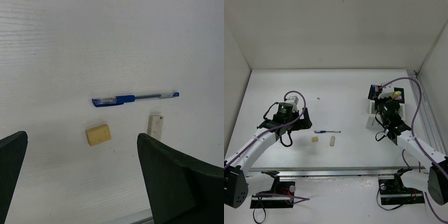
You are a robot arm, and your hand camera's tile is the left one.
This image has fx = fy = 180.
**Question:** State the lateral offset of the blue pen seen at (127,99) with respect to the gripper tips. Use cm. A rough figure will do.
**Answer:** Something like 6 centimeters right.

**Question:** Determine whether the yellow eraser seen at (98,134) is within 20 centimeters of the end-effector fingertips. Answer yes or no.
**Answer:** Yes.

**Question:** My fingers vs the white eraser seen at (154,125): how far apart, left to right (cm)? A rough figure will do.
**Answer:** Close to 11 centimeters right.

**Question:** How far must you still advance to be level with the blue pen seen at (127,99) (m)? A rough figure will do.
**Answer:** Estimated 0.10 meters.

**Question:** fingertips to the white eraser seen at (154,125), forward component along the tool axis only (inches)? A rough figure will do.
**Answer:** Around 3 inches to go.

